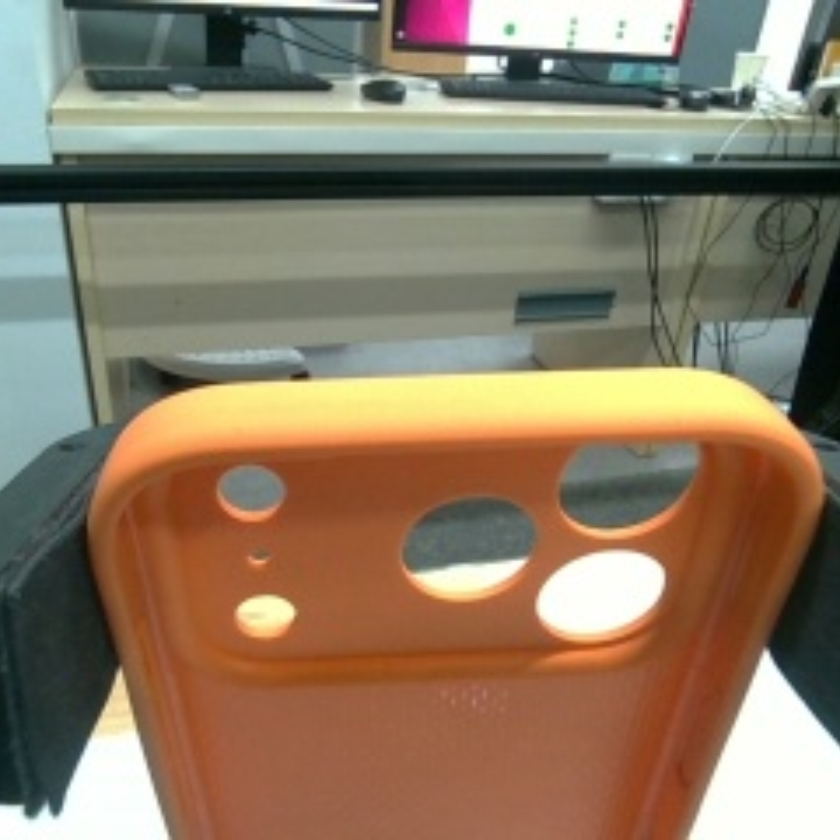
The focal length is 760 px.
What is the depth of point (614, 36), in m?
1.622
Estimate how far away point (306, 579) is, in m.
0.081
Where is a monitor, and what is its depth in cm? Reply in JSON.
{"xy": [519, 36], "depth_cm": 159.9}
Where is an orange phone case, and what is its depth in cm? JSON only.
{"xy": [369, 708], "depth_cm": 9.0}
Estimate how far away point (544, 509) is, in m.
0.077
